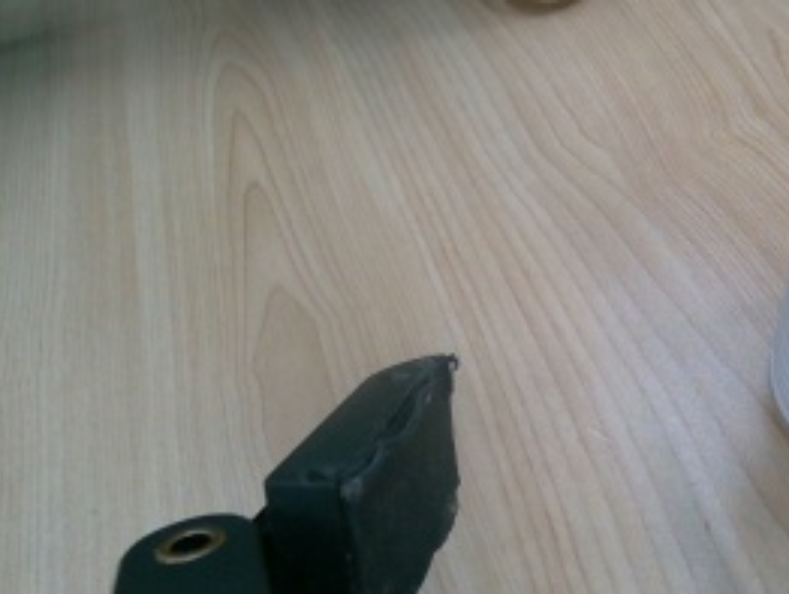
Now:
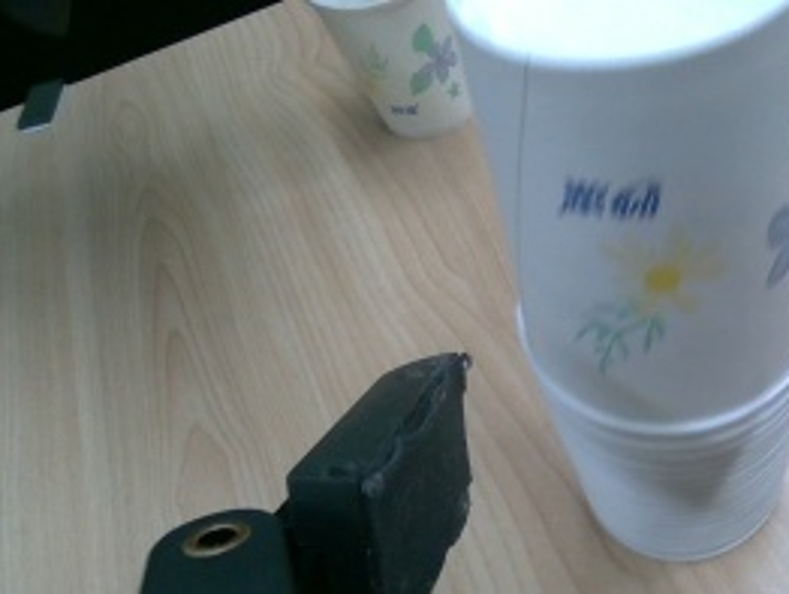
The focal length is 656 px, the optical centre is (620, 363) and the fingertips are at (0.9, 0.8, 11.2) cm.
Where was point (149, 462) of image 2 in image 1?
[220, 323]
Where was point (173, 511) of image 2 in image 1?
[249, 380]
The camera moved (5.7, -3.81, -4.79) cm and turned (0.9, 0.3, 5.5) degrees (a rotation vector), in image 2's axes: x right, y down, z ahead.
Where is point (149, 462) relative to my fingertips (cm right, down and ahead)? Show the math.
In image 1: (220, 323)
Lens distortion: small
Without the rotation = (220, 323) rotated by (-0.9, -0.3, -5.5) degrees = (214, 372)
Parallax in y = 372 - 462 = -90 px
Pixels from centre = 372 - 363 = 9 px
Depth = (focal length * move down - pixels from centre * move ahead) / parallax = (656 * (-3.81) - 9 * (-4.79)) / (-90) = (-2499.36 - (-43.11)) / (-90) = -2456.25 / (-90) = 27.3 cm
Right of the camera ~ -19.8 cm
Down from the camera ~ 4.2 cm
From the fingertips = (right, down, depth) - fingertips = (-19.8, 4.2, 27.3) - (0.9, 0.8, 11.2) = (-20.7, 3.4, 16.1) cm
Between the fingers? no
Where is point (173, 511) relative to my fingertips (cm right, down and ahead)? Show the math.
In image 1: (249, 380)
Lens distortion: small
Without the rotation = (249, 380) rotated by (-0.9, -0.3, -5.5) degrees = (248, 426)
Parallax in y = 426 - 511 = -85 px
Pixels from centre = 426 - 363 = 63 px
Depth = (focal length * move down - pixels from centre * move ahead) / parallax = (656 * (-3.81) - 63 * (-4.79)) / (-85) = (-2499.36 - (-301.77)) / (-85) = -2197.59 / (-85) = 25.9 cm
Right of the camera ~ -17.8 cm
Down from the camera ~ 5.9 cm
From the fingertips = (right, down, depth) - fingertips = (-17.8, 5.9, 25.9) - (0.9, 0.8, 11.2) = (-18.7, 5.1, 14.7) cm
Between the fingers? no
